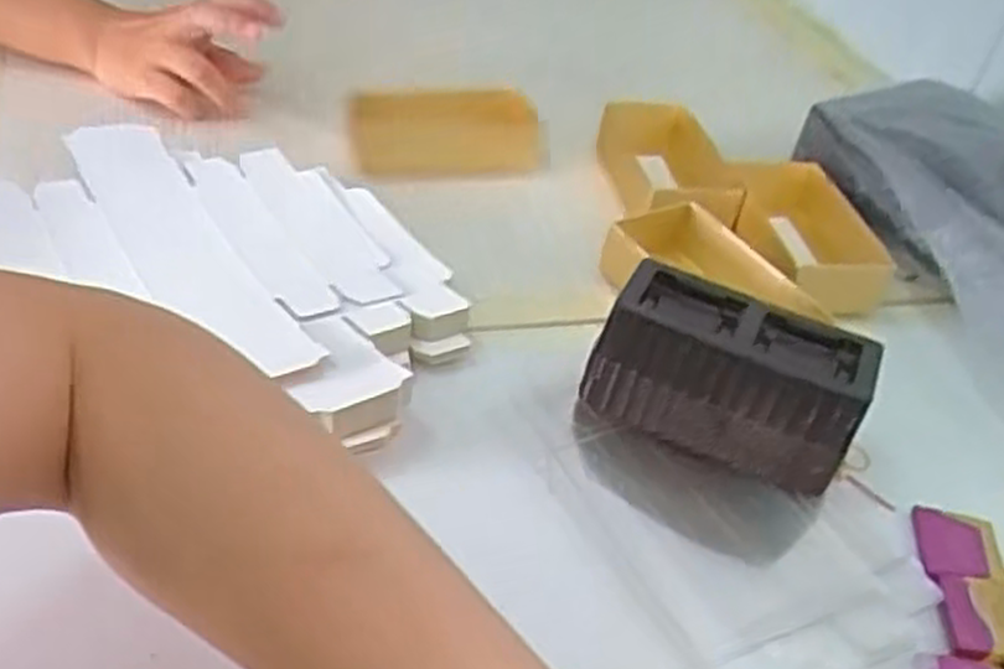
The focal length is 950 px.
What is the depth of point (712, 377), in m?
0.386
